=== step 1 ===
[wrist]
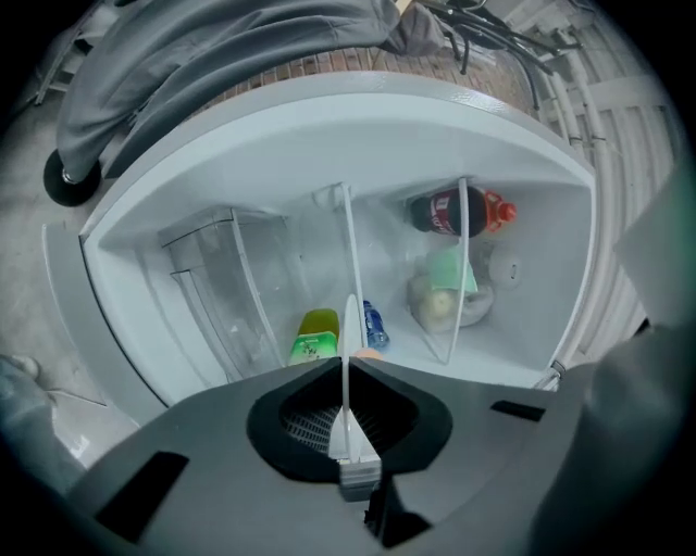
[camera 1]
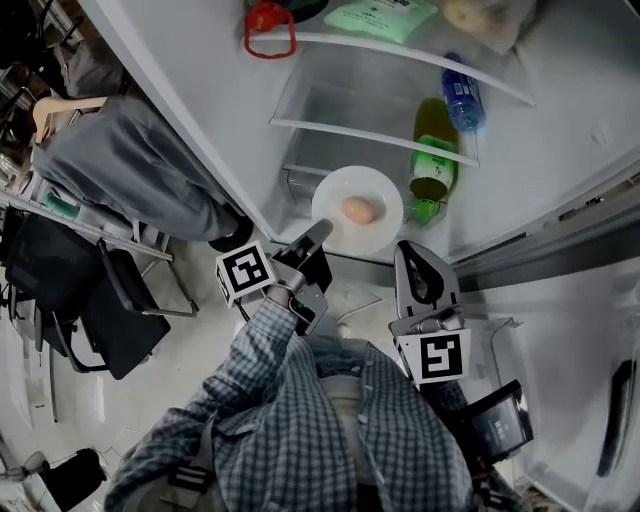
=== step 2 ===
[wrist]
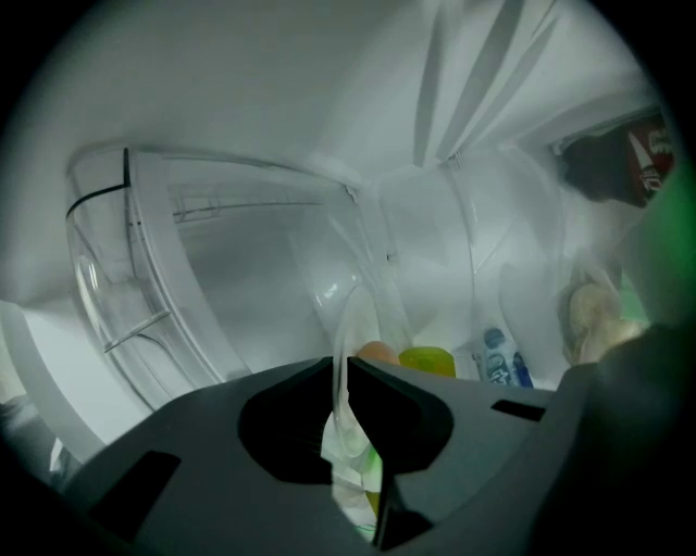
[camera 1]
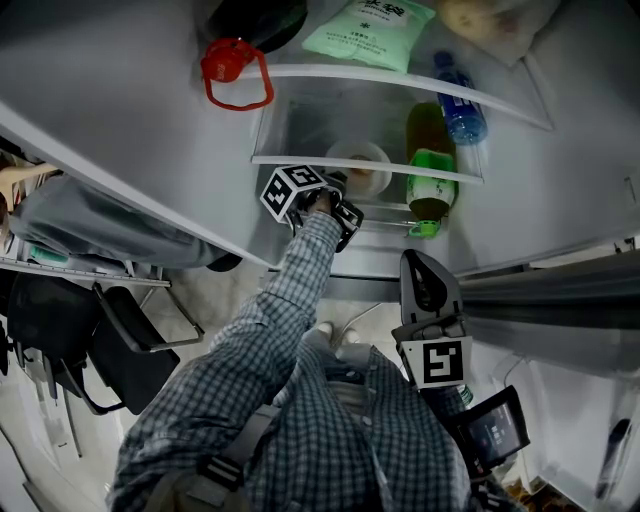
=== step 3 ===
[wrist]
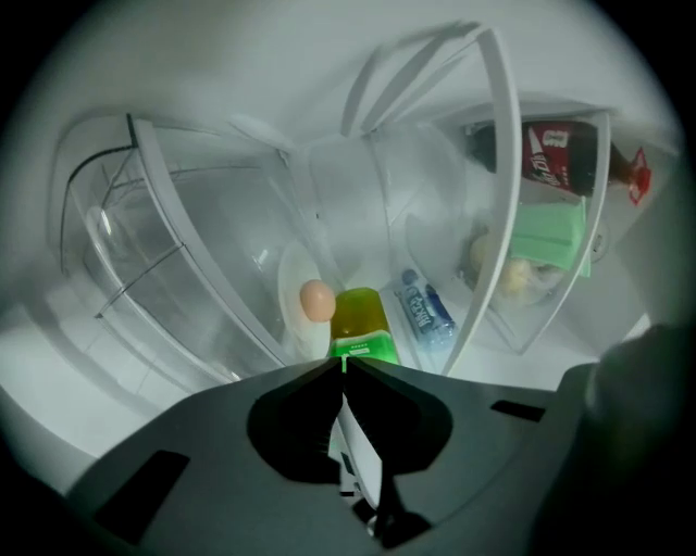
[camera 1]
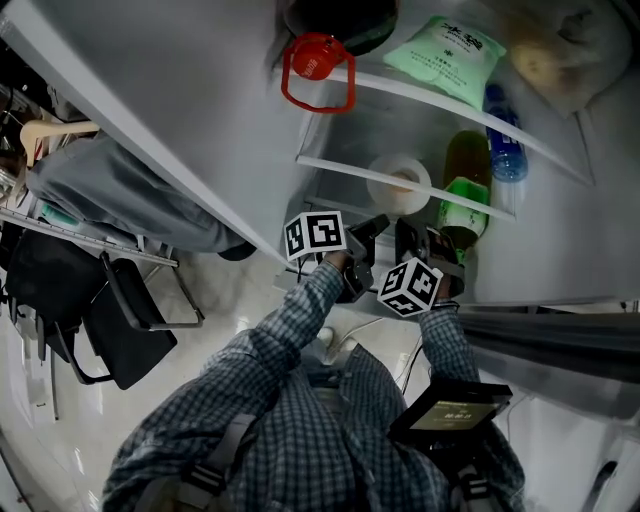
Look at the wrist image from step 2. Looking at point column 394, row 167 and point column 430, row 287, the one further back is point column 430, row 287.
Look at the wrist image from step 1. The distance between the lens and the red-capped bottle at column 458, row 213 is 9.9in.
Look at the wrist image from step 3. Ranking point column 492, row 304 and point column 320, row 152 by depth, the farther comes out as point column 492, row 304.
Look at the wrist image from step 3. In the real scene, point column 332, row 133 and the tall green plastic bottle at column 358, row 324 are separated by 13.2in, point to point.
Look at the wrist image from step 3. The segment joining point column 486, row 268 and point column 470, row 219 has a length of 14.4in.
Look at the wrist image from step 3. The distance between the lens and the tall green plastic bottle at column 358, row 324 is 11.8in.
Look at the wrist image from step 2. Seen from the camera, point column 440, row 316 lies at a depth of 12.2in.
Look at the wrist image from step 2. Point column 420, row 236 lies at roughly 10.5in from the camera.
